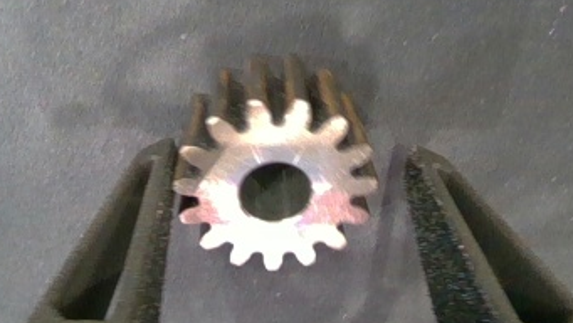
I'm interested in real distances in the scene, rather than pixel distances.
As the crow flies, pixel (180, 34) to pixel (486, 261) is 0.076 m.
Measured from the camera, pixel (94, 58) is 0.119 m away.
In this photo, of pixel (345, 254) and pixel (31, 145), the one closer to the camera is pixel (31, 145).
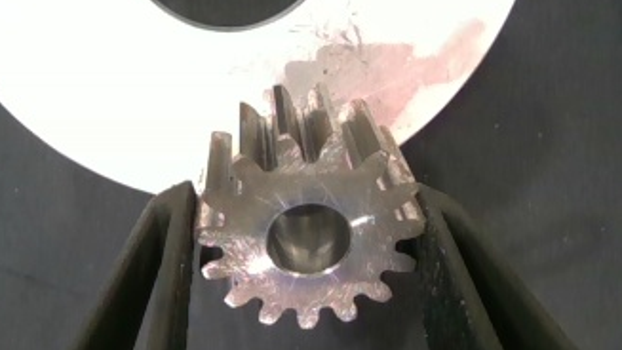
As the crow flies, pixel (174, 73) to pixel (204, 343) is 0.085 m.
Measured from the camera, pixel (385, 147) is 0.109 m away.
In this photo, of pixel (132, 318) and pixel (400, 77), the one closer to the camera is pixel (132, 318).
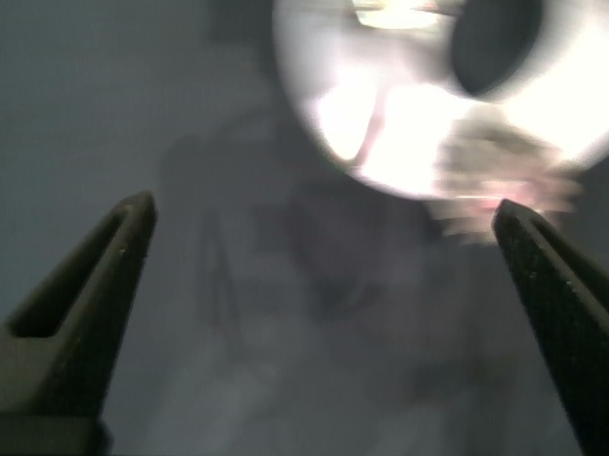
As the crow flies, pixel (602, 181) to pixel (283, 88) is 0.148 m.
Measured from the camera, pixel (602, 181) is 0.202 m away.
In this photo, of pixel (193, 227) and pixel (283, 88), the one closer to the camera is pixel (283, 88).
